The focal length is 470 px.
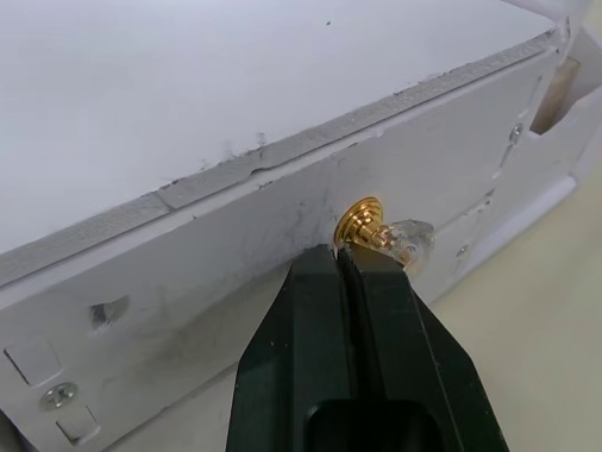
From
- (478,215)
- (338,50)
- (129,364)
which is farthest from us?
(478,215)

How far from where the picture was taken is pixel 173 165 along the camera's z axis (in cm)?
7.2

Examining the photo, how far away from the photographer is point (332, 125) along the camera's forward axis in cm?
8.4

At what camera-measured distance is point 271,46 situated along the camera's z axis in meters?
0.105

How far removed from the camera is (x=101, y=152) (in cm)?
7.3

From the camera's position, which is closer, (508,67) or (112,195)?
(112,195)

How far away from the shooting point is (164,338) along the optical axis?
8.5 cm

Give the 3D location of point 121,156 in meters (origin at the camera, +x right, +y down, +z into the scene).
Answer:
(-0.028, -0.011, 0.073)

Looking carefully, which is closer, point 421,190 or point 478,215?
point 421,190

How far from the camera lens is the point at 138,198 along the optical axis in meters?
0.067

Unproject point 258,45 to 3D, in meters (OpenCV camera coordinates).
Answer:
(-0.010, -0.040, 0.105)

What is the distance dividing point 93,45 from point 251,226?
2.27 inches

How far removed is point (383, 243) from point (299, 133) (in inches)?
1.36

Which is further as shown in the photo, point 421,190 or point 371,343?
point 421,190

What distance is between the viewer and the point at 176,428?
0.366ft

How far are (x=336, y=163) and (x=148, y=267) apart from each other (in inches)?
1.54

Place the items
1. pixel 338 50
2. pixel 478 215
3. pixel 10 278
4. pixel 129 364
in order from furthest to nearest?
pixel 478 215, pixel 338 50, pixel 129 364, pixel 10 278

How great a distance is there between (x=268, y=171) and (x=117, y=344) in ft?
0.125

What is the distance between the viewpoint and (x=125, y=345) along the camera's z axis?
0.079m

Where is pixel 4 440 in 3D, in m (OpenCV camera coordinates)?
(-0.050, 0.036, 0.078)

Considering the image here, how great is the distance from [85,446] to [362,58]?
97 mm

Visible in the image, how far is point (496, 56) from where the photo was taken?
0.110 m

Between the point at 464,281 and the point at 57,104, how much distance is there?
0.183m
